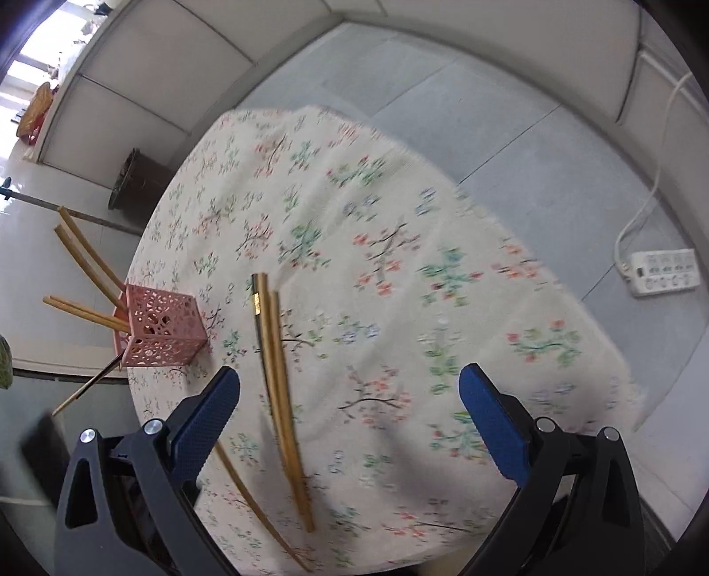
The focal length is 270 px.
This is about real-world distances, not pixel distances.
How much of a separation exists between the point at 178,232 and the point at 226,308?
18.7 centimetres

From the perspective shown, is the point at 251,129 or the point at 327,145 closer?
the point at 327,145

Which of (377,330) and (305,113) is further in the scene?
(305,113)

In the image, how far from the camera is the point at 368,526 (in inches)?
6.52

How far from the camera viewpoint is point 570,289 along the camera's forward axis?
0.333 m

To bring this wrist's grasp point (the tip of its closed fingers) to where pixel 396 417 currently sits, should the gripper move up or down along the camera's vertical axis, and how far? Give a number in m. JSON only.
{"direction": "down", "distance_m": 0.052}

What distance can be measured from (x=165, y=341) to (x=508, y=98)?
75.2cm

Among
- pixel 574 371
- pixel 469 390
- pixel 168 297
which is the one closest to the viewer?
pixel 469 390

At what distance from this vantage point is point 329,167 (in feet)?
0.771

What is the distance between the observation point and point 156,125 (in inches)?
29.02

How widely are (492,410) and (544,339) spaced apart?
0.318 ft

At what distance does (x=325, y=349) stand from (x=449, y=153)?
45.9 cm

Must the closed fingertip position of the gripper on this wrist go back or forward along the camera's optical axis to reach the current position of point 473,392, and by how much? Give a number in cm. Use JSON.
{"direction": "back", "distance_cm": 3.2}

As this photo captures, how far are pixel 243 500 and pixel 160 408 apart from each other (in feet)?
0.708

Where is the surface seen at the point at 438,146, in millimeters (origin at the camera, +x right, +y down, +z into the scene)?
(179, -297, 476)

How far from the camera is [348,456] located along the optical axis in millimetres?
188

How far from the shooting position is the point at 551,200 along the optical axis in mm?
362

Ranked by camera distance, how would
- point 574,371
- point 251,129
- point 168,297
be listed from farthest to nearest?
point 251,129 > point 168,297 > point 574,371

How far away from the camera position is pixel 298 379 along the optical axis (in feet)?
0.721

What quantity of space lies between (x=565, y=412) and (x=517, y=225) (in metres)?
0.358

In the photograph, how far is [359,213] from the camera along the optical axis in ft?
0.713

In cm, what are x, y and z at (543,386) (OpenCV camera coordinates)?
(12.3, 6.0, 13.5)

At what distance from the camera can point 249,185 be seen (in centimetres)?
29.5

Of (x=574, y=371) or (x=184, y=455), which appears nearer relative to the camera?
(x=184, y=455)

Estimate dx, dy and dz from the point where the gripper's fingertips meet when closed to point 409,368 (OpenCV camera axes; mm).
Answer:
(40, 16, 52)

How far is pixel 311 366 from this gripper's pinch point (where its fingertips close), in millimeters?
95

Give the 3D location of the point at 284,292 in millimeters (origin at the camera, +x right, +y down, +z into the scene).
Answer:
(-58, 0, 240)
